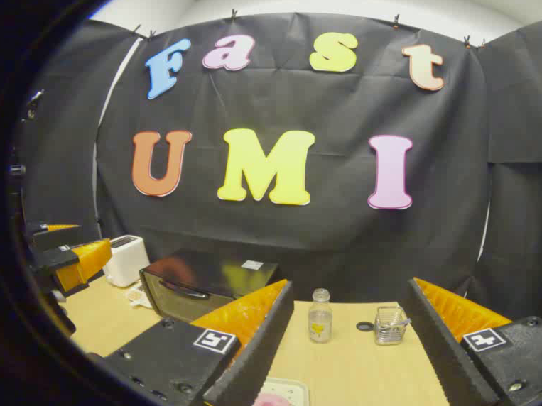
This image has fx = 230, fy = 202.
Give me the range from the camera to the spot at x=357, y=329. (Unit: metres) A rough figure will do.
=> 0.52 metres
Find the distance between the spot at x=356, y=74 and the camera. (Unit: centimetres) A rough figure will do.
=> 73 centimetres
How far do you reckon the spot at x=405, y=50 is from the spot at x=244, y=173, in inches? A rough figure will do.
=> 37 inches
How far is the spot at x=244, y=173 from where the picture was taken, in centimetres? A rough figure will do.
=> 80 centimetres
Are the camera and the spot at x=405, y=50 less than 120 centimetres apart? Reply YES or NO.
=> YES
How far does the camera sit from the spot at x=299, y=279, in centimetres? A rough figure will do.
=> 76 centimetres
